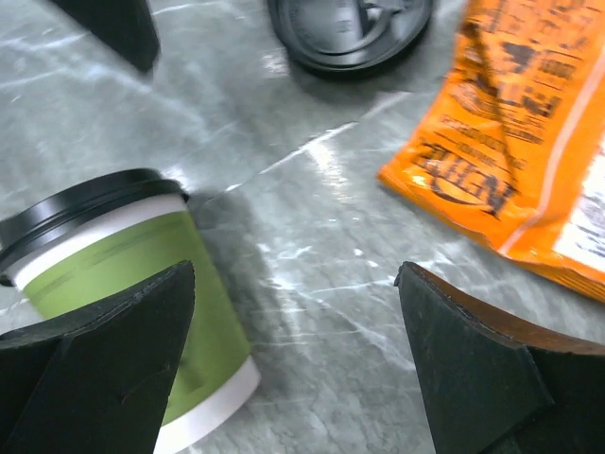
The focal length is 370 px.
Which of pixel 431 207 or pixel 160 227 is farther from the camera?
pixel 431 207

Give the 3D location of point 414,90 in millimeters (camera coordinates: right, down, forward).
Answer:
(62, -79, 218)

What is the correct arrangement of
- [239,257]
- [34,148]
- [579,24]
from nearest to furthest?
[579,24]
[239,257]
[34,148]

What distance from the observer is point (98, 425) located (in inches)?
3.28

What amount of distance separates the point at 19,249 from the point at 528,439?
18.0 cm

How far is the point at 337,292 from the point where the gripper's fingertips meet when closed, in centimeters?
7.3

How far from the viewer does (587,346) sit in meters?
0.068

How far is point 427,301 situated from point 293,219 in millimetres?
120

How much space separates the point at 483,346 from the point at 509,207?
0.131 metres

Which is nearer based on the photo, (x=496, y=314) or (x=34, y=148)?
(x=496, y=314)

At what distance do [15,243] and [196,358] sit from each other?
0.288 ft

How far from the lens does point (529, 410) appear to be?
0.201ft

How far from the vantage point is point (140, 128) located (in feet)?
0.775

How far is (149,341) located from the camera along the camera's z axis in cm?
10.8

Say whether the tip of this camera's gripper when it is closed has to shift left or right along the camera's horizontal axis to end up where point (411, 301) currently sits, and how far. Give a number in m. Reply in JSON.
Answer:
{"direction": "right", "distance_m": 0.042}

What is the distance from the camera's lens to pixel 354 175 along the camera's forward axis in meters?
0.219

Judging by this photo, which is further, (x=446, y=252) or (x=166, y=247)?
(x=446, y=252)

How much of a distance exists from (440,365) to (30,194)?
10.51 inches

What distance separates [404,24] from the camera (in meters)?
0.194

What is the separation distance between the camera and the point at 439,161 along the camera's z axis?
19.5 cm

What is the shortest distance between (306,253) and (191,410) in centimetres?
10.0

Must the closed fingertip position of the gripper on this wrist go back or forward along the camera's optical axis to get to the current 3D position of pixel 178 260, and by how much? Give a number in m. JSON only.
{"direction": "forward", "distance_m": 0.020}

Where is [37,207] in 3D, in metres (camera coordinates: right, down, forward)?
(-0.111, -0.007, 0.149)

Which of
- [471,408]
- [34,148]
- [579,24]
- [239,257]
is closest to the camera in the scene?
[471,408]

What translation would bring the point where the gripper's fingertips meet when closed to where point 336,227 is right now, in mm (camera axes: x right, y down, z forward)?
(21, -17, 69)

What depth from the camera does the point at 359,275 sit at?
0.215 meters

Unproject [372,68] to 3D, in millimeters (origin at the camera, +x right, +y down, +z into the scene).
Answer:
(33, -81, 192)
